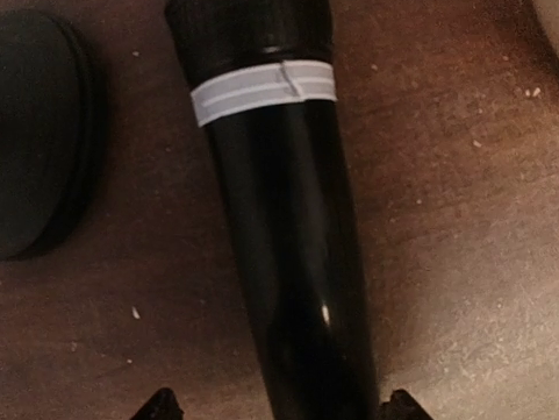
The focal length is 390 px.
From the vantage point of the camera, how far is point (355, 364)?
94 mm

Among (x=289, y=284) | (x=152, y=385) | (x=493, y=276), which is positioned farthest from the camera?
(x=152, y=385)

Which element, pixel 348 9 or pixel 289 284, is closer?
pixel 289 284

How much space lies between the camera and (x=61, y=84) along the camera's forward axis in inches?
4.73

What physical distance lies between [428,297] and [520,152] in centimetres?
5.5

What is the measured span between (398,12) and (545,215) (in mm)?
82

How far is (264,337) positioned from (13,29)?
152mm

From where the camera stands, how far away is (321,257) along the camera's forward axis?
0.300ft

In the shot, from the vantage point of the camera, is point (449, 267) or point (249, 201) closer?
point (249, 201)

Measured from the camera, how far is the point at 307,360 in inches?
3.59

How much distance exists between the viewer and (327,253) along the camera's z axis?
92 mm

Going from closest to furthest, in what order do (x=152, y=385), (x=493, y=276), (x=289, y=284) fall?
(x=289, y=284) < (x=493, y=276) < (x=152, y=385)

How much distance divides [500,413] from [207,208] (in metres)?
0.129

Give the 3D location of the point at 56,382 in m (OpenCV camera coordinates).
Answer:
(-0.103, 0.079, 0.148)

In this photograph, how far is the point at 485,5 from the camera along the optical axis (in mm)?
106

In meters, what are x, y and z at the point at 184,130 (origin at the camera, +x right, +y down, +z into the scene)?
(-0.032, -0.027, 0.128)

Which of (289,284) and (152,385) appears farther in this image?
(152,385)

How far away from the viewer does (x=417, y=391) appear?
0.119 meters

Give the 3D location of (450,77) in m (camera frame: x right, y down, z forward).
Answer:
(0.054, -0.042, 0.111)

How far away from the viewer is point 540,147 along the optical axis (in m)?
0.106

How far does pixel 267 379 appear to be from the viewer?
9.9cm

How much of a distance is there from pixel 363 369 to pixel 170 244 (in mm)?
76

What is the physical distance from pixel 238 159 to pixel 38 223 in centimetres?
8.9
